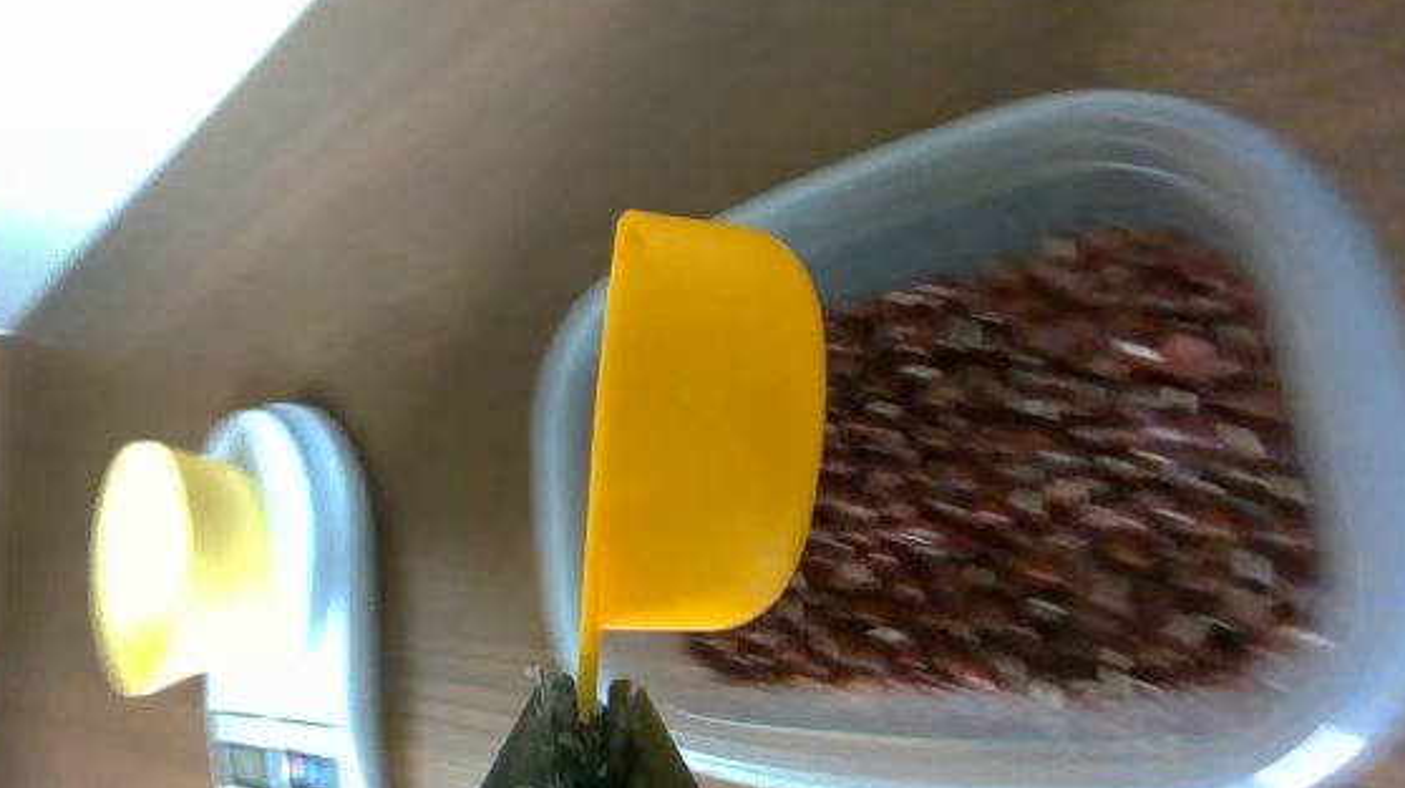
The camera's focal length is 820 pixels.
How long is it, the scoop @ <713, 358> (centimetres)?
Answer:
5.9 cm.
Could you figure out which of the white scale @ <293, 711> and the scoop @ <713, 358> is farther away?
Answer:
The white scale.
